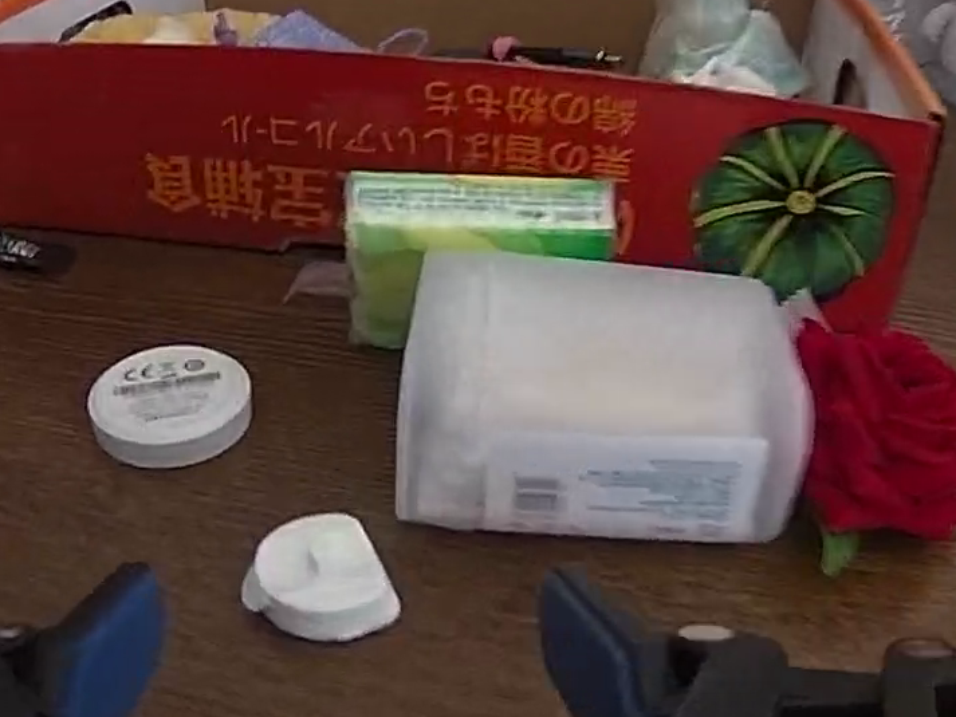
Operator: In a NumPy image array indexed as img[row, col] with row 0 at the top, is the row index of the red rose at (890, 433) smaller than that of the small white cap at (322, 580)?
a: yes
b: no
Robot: a
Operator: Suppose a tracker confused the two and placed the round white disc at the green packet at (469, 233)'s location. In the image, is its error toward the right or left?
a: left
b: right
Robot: b
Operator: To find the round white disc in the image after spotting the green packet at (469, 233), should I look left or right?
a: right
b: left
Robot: b
